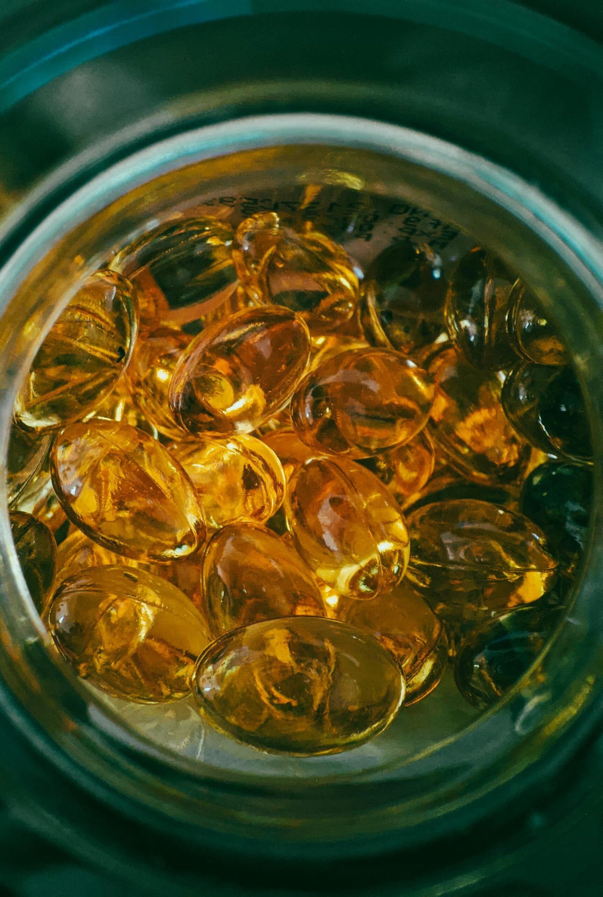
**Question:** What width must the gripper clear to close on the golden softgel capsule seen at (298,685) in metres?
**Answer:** 0.009 m

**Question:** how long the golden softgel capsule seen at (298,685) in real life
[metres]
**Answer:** 0.014 m

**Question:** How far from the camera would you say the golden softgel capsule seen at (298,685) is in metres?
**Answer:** 0.078 m

